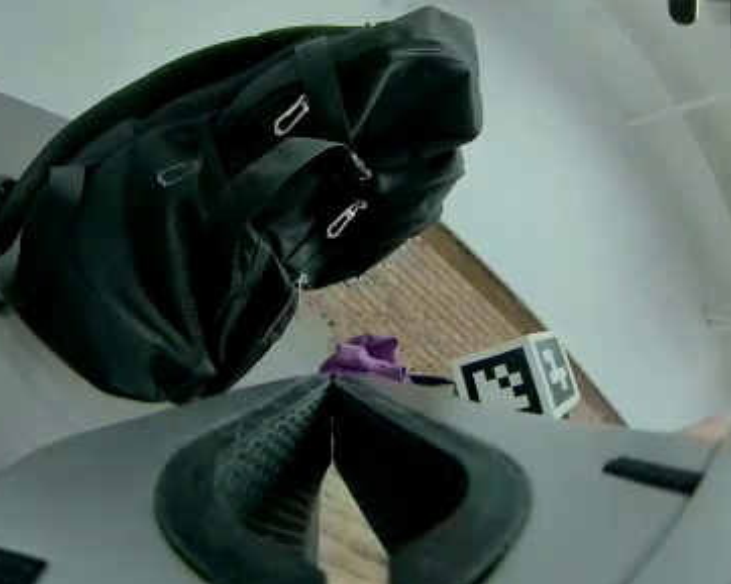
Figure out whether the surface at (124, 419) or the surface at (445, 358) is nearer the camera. surface at (124, 419)
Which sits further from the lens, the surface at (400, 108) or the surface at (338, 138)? surface at (400, 108)
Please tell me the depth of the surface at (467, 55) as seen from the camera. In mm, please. 222
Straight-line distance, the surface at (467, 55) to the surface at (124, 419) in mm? 435
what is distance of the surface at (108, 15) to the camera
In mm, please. 309
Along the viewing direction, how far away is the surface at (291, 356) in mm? 566
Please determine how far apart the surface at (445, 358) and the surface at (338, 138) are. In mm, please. 1986
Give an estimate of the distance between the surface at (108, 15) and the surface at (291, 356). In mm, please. 776
